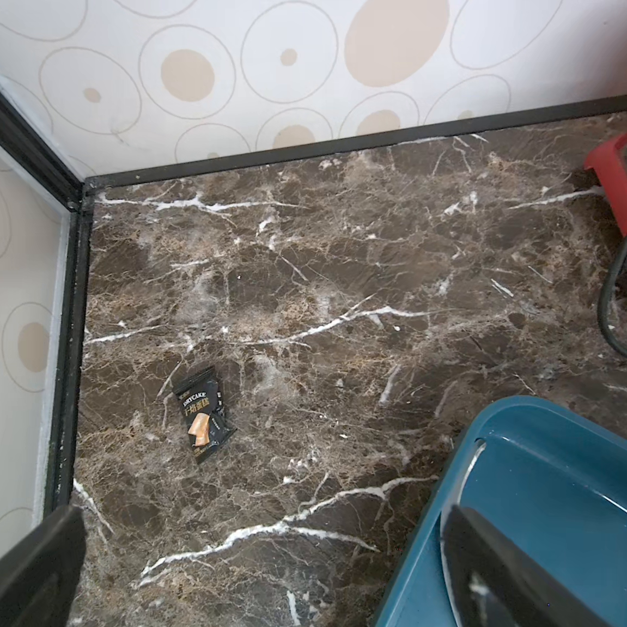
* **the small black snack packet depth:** 14.7 inches.
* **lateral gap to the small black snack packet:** Left: 2.7 inches.
